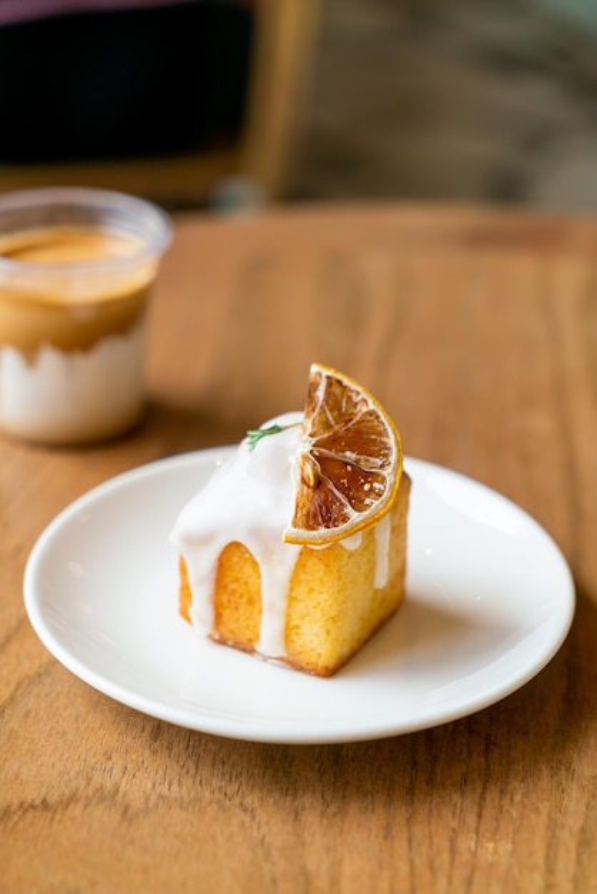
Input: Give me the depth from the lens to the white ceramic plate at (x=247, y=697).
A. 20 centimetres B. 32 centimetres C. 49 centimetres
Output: C
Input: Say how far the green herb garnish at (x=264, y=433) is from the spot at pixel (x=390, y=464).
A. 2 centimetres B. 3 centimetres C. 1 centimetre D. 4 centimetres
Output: D
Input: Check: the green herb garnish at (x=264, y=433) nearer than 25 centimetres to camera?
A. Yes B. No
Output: B
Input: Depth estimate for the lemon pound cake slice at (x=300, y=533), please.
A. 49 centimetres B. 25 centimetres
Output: A
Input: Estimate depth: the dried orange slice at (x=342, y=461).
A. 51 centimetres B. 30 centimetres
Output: A
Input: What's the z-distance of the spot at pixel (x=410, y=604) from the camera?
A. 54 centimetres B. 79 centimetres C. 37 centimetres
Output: A
